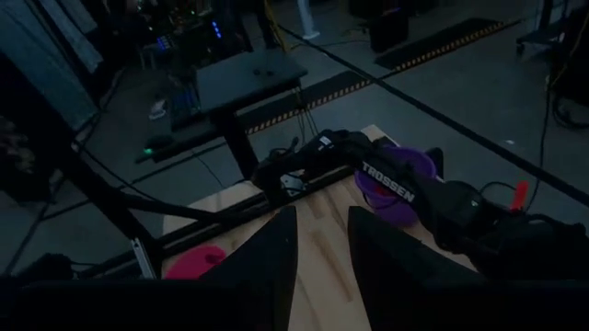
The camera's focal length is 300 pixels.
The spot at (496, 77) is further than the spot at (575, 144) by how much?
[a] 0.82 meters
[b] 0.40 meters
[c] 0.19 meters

[a] 0.82 meters

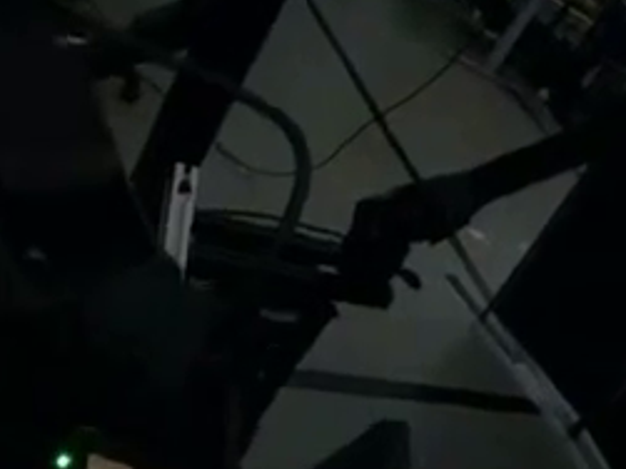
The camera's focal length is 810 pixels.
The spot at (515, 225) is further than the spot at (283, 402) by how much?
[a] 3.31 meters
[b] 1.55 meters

[b] 1.55 meters

